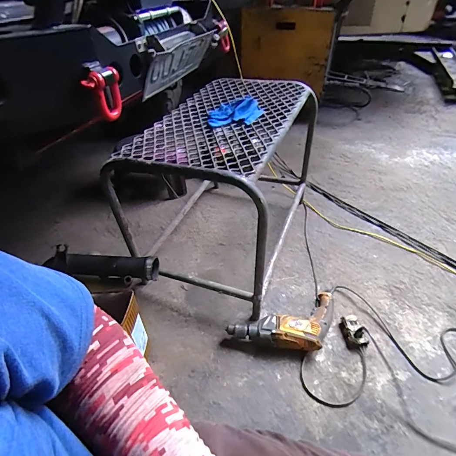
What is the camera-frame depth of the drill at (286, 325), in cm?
87.2
